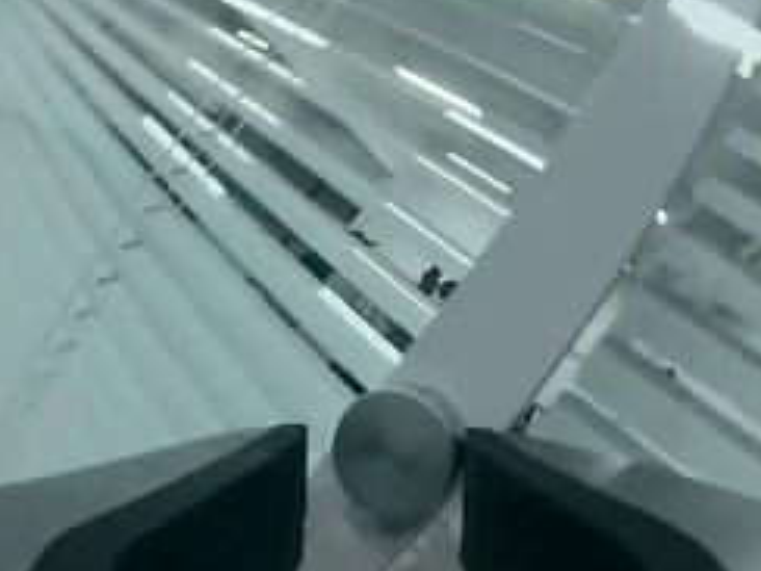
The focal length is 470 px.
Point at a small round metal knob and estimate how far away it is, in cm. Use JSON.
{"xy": [397, 457], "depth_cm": 8.3}
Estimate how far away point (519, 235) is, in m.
0.10
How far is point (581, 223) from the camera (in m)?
0.10
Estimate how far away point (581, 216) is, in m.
0.10
